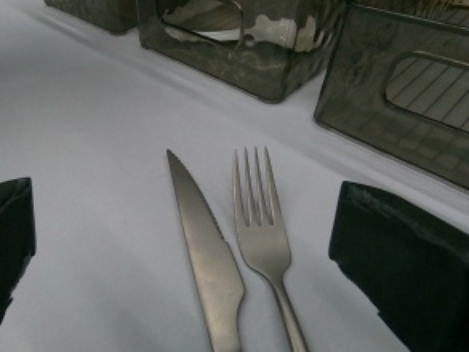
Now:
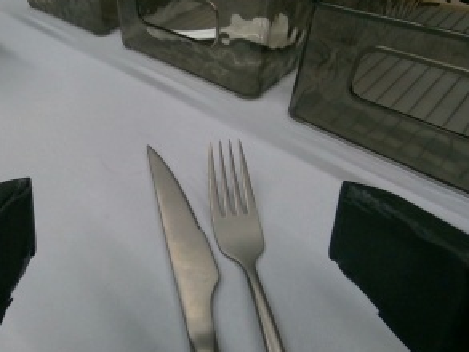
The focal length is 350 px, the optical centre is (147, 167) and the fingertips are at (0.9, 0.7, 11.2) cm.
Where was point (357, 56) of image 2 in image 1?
[393, 61]
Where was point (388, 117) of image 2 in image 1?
[421, 125]
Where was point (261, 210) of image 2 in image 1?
[287, 220]
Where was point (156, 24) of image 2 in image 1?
[175, 25]
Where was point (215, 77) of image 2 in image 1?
[236, 80]
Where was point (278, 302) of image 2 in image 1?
[308, 320]
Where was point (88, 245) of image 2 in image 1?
[105, 253]
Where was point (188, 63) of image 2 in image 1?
[208, 65]
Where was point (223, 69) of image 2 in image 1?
[245, 72]
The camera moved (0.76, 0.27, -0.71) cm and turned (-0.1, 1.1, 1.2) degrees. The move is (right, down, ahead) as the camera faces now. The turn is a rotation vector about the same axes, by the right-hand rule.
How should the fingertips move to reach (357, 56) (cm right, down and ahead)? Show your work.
In image 1: (393, 61)
Lens distortion: small
Without the rotation = (393, 61) rotated by (0.1, -1.1, -1.2) degrees = (381, 57)
Shift in x = 381 - 357 = 24 px
Pixels from centre = 381 - 147 = 234 px
Depth = (focal length * move right - pixels from centre * move ahead) / shift = (350 * 0.76 - 234 * (-0.71)) / 24 = (266 - (-166.14)) / 24 = 432.14 / 24 = 18.0 cm
Right of the camera ≈ 11.0 cm
Down from the camera ≈ -5.8 cm
From the fingertips = (right, down, depth) - fingertips = (11.0, -5.8, 18.0) - (0.9, 0.7, 11.2) = (10.1, -6.5, 6.8) cm
Would the fingertips close on that exact spot? no
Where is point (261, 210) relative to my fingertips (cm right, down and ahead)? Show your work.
In image 1: (287, 220)
Lens distortion: small
Without the rotation = (287, 220) rotated by (0.1, -1.1, -1.2) degrees = (280, 216)
Shift in x = 280 - 261 = 19 px
Pixels from centre = 280 - 147 = 133 px
Depth = (focal length * move right - pixels from centre * move ahead) / shift = (350 * 0.76 - 133 * (-0.71)) / 19 = (266 - (-94.43)) / 19 = 360.43 / 19 = 19.0 cm
Right of the camera = (x - centre x) * depth / focal length = (261 - 147) * 19.0 / 350 = 6.2 cm
Down from the camera = (y - centre y) * depth / focal length = (210 - 167) * 19.0 / 350 = 2.3 cm
From the fingertips = (right, down, depth) - fingertips = (6.2, 2.3, 19.0) - (0.9, 0.7, 11.2) = (5.3, 1.6, 7.8) cm
Would the fingertips close on that exact spot? no
